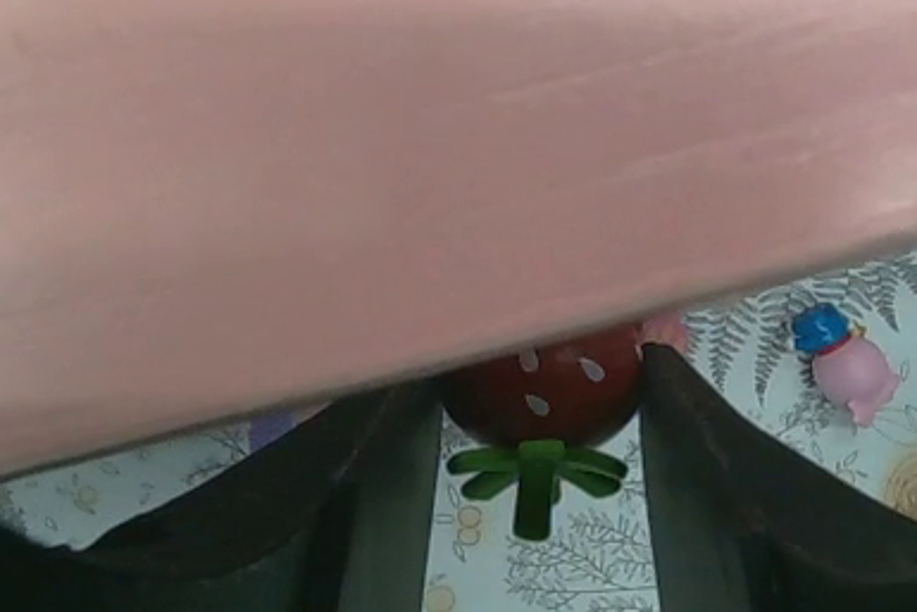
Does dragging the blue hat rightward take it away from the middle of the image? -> Yes.
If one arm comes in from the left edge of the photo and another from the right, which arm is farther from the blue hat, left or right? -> Left.
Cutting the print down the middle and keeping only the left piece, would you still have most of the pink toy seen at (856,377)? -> No.
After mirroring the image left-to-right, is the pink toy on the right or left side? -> Left.
